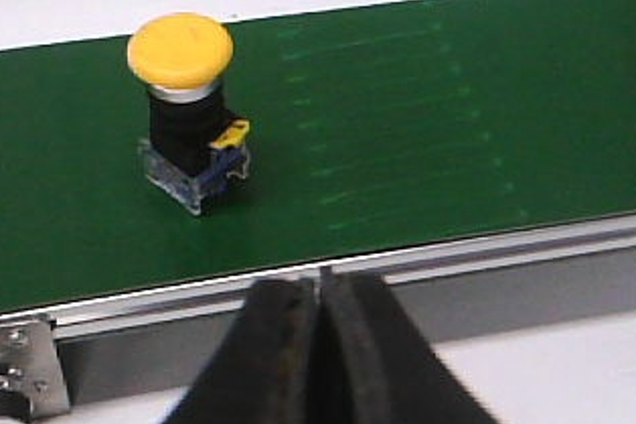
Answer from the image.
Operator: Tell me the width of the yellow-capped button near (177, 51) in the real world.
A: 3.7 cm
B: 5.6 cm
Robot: A
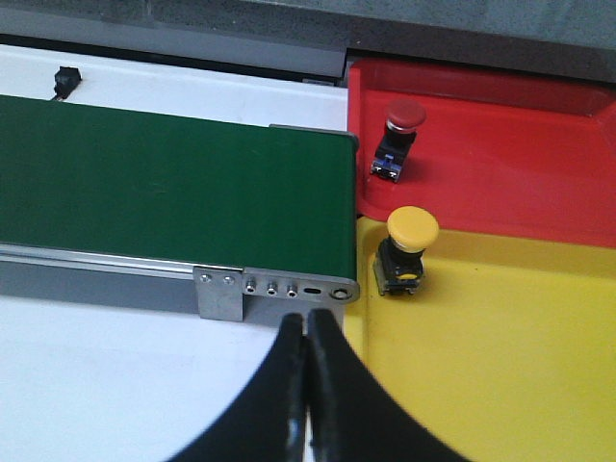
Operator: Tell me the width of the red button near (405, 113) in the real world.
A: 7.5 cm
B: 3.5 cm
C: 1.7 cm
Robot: B
